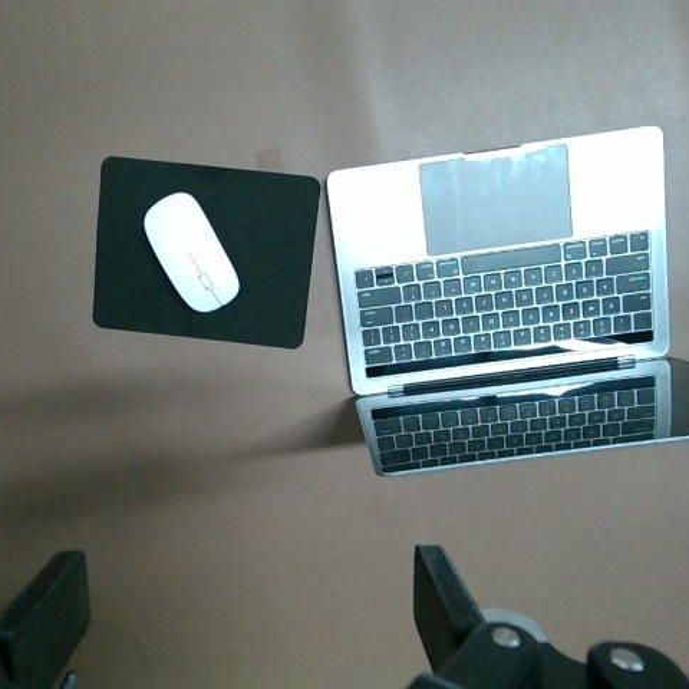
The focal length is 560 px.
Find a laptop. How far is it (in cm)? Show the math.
Position in the image: (503, 273)
Edges: (345, 325), (667, 280)
Span in the image = sqrt((667 - 345)**2 + (325 - 280)**2) = 325 px
True span ~ 30.0 cm
Distance from the camera = focal length * true span / span in the image = 560 * 30.0 / 325 = 51.7 cm
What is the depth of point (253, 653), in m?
0.581
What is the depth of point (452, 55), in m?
0.490
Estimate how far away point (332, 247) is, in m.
0.517
